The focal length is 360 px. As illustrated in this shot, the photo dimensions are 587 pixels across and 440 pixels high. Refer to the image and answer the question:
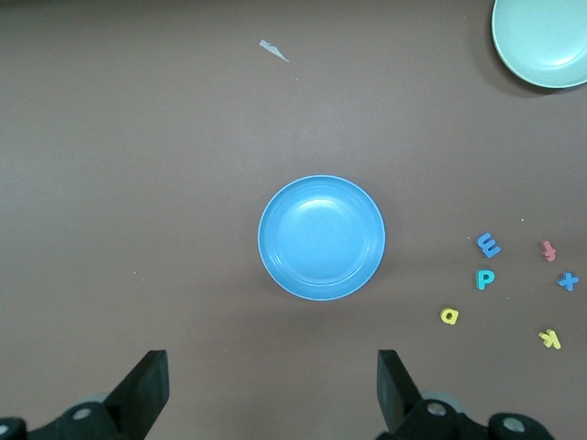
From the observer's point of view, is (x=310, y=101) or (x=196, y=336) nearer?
(x=310, y=101)

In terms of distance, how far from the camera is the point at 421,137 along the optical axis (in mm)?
557

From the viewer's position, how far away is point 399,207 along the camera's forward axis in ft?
1.867

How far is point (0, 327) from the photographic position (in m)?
0.621

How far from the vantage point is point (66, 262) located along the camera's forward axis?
0.604 m

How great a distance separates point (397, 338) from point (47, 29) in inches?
29.95

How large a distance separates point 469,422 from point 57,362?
726 millimetres

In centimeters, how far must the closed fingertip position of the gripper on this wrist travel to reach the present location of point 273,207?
40.5

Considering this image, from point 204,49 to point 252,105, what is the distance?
0.118 m

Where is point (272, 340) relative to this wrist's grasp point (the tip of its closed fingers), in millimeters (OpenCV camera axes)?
(-29, 135, 435)

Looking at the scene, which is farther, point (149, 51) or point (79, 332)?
point (79, 332)

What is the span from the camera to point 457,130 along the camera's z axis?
55.3 cm

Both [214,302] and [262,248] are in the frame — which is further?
[214,302]

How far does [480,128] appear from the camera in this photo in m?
0.551

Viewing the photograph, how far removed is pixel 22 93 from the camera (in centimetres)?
58.0

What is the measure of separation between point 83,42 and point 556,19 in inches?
28.67

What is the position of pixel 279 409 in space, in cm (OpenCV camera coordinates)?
(-2.9, 32.0, 61.0)

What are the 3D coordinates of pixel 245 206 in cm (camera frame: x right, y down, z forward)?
(-8.3, -2.8, 58.1)

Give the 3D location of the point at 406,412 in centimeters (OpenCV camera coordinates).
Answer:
(3.5, 6.0, 11.3)

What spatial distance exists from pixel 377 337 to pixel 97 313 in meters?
0.480

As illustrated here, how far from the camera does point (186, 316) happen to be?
60.3 centimetres

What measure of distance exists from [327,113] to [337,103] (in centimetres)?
2.1

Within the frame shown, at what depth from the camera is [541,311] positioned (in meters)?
0.574

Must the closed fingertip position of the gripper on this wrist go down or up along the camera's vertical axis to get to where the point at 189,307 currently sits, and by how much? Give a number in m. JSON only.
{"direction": "down", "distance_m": 0.079}

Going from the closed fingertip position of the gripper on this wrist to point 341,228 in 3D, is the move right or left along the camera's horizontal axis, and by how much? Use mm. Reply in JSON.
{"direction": "right", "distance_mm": 83}
